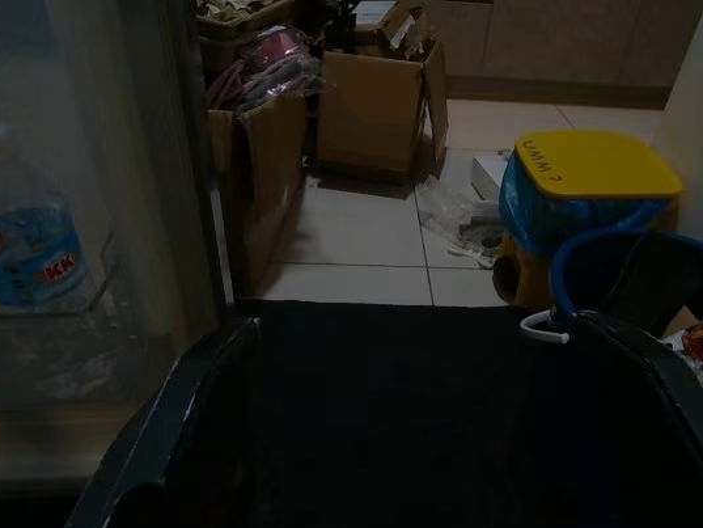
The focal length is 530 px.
Give the depth of pixel <152, 265> relative to the camera. Report lengths in mm. Tell me briefly.
Looks like 370 mm.
I need the actual distance from pixel <152, 265> to pixel <371, 55>, not the on-screen one. Report lengths in mm. Tell me briefly.
Roughly 806 mm in a straight line.
Less than 1300 mm between the lens and pixel <433, 468>? Reply YES or NO.
YES.
Need to know the nearer one: pixel <354, 304> or pixel <460, 467>. Tell me briefly.
Pixel <460, 467> is closest.
I'd like the distance from the camera to pixel <666, 336>. Report lengths in mm. Tell me briefly.
Around 600 mm.
Need depth of pixel <371, 55> from the camera. Report lengths in mm. Tell me briefly.
1042 mm from the camera.
Estimate the distance that separates pixel <354, 304> and pixel <364, 5>. Report lengths in mm. Tell me briefly.
That's roughly 629 mm.
